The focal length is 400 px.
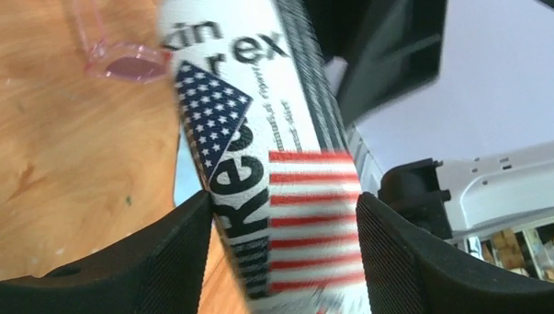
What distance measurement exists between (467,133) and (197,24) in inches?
26.11

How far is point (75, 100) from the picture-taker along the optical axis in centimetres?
27.4

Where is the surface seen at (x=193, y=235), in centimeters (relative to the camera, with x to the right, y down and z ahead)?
(-2.4, 2.3, 11.7)

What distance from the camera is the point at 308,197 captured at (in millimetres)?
145

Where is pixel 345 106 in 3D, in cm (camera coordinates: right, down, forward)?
(3.0, -2.2, 17.3)

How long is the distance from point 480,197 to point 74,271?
391 millimetres

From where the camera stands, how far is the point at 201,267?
0.126 metres

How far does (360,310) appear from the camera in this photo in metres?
0.155

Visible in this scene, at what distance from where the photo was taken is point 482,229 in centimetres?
39.7

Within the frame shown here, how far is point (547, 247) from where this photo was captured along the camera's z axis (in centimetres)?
424.5

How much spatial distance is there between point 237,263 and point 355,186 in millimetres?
53

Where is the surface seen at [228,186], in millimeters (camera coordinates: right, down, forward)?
(-17, 10, 138)

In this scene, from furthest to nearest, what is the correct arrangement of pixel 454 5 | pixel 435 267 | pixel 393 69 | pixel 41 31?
pixel 454 5 > pixel 41 31 > pixel 393 69 > pixel 435 267

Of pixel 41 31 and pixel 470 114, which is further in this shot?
pixel 470 114

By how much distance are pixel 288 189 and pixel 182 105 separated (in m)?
0.048

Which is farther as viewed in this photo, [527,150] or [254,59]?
[527,150]

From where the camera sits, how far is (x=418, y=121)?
71.3 centimetres

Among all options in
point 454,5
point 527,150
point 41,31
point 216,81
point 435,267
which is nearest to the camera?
point 435,267

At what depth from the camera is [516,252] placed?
14.387 ft

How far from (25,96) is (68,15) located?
85 millimetres

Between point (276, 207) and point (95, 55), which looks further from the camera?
point (95, 55)

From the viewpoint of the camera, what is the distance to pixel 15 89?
0.791ft

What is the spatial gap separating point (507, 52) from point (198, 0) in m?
0.620
